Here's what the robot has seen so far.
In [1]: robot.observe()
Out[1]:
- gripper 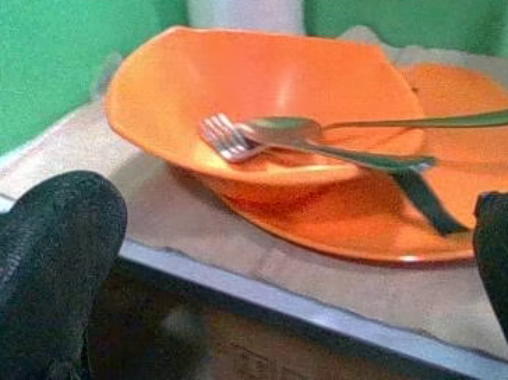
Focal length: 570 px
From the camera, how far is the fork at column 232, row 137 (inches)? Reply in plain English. It's 14.5 inches away.
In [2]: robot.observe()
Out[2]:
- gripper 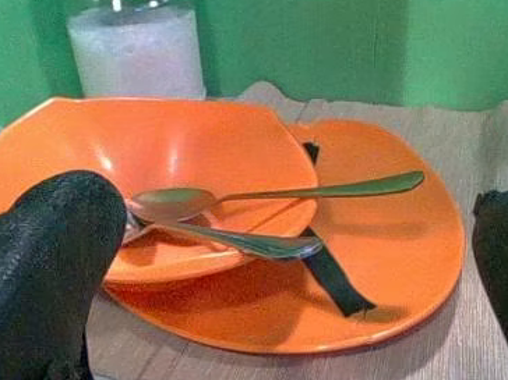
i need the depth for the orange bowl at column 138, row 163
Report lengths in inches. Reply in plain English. The depth is 14.3 inches.
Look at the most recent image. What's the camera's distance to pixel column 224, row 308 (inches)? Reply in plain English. Around 11.1 inches.
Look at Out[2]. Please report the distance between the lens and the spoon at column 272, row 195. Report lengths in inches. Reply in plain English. The depth is 11.7 inches.
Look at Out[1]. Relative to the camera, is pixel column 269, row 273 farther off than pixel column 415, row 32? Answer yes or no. No.
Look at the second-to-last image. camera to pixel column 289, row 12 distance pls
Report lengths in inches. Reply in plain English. Roughly 19.1 inches.
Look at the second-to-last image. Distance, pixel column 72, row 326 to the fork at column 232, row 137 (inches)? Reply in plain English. It's about 11.6 inches.
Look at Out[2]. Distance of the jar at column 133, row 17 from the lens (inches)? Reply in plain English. Depth: 16.6 inches.
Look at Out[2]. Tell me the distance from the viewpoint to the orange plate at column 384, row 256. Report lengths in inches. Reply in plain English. The depth is 12.1 inches.
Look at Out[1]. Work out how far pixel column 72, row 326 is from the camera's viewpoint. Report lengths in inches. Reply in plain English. Somewhere near 3.1 inches.
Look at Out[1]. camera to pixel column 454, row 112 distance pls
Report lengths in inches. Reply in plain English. I'd say 15.3 inches.
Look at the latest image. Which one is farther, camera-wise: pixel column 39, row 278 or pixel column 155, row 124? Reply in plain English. The farther one is pixel column 155, row 124.
